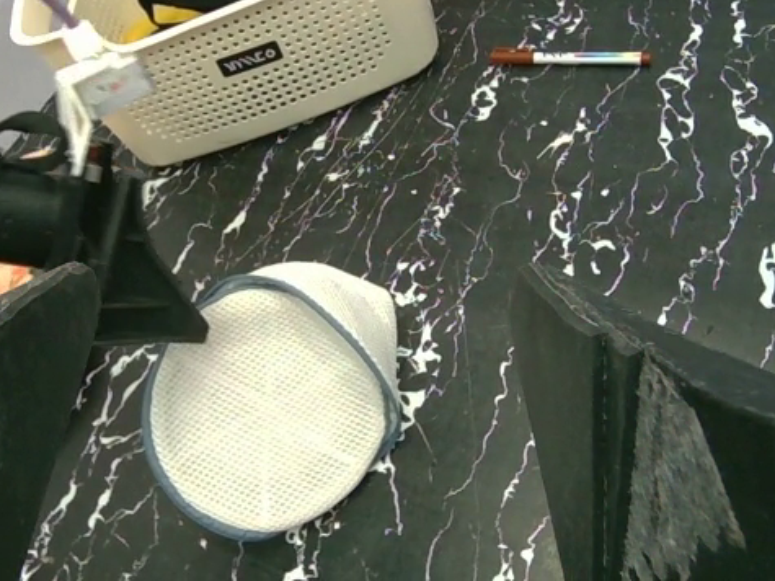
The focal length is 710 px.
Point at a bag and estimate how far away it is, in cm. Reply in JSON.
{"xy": [301, 279], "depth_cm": 47.1}
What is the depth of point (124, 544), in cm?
50.5
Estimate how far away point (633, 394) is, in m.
0.091
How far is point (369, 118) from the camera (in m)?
0.680
